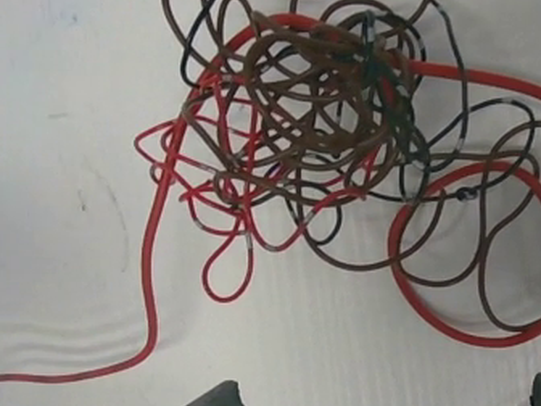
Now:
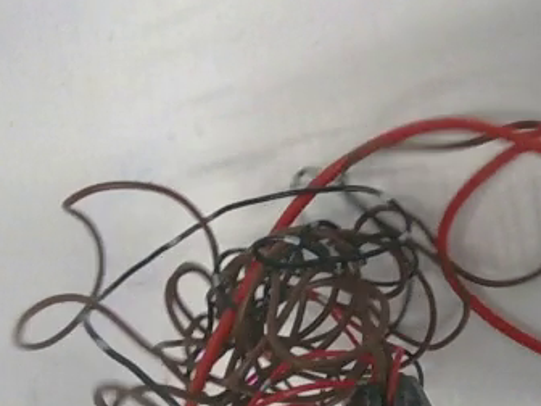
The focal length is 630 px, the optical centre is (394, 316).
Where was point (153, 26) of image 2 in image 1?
out of view
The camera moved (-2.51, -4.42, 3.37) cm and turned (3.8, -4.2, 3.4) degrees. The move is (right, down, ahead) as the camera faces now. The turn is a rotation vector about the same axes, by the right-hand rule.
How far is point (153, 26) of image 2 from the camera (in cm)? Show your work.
Match in image 1: out of view, so can't triangulate
Estimated depth ≈ 19.7 cm
